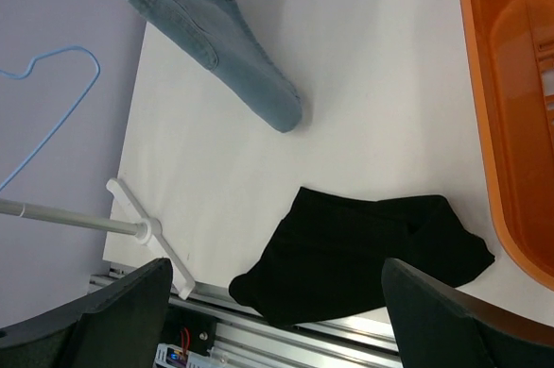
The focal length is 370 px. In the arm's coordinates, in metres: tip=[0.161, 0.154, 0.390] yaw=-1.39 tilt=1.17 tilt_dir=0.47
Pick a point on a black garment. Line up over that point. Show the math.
Black garment: pixel (318, 272)
Where the gripper would land: (452, 287)
Gap right in the image: about -0.173 m
Gap up in the image: about 0.027 m
Image right, in the arm's axes = (cos(yaw), sin(yaw)) = (cos(-1.39), sin(-1.39)) = (0.180, -0.984)
Image up, in the arm's axes = (-sin(yaw), cos(yaw)) = (0.984, 0.180)
Move = gap right * image right + gap up * image up = -0.173 * (0.180, -0.984) + 0.027 * (0.984, 0.180) = (-0.005, 0.175) m
New position = tip + move = (0.161, 0.154) + (-0.005, 0.175) = (0.156, 0.329) m
Distance to move = sqrt((-0.005)^2 + 0.175^2) = 0.175 m
Already lined up (within 0.02 m)? 0.175 >= 0.02, so no
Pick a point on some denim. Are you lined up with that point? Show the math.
Denim: pixel (202, 20)
Where the gripper would land: (452, 287)
Gap right in the image: about -0.221 m
Gap up in the image: about 0.334 m
Image right, in the arm's axes = (cos(yaw), sin(yaw)) = (cos(-1.39), sin(-1.39)) = (0.180, -0.984)
Image up, in the arm's axes = (-sin(yaw), cos(yaw)) = (0.984, 0.180)
Move = gap right * image right + gap up * image up = -0.221 * (0.180, -0.984) + 0.334 * (0.984, 0.180) = (0.289, 0.278) m
New position = tip + move = (0.161, 0.154) + (0.289, 0.278) = (0.450, 0.432) m
Distance to move = sqrt(0.289^2 + 0.278^2) = 0.401 m
Lined up (within 0.02 m)? 0.401 >= 0.02, so no
